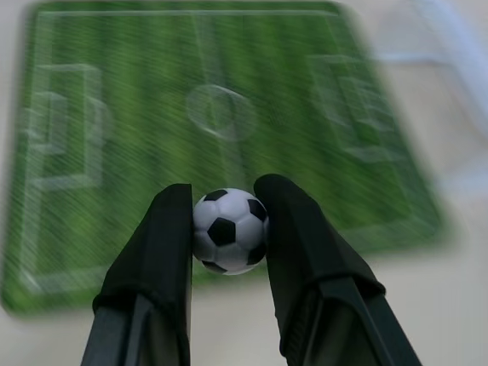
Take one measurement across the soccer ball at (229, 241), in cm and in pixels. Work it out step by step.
Real size ≈ 2.2 cm
Endpoints: (229, 274), (231, 188)
Size in the image = √((231 - 229)² + (274 - 188)²) = 86 px
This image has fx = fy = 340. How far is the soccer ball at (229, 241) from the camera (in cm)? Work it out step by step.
Depth = focal length × real size / size in the image = 340 × 2.2 / 86 = 8.7 cm
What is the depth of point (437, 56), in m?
0.271
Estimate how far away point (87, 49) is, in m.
0.222
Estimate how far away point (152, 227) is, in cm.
7.1
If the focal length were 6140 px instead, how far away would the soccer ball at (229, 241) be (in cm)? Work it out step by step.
Depth = focal length × real size / size in the image = 6140 × 2.2 / 86 = 157.1 cm
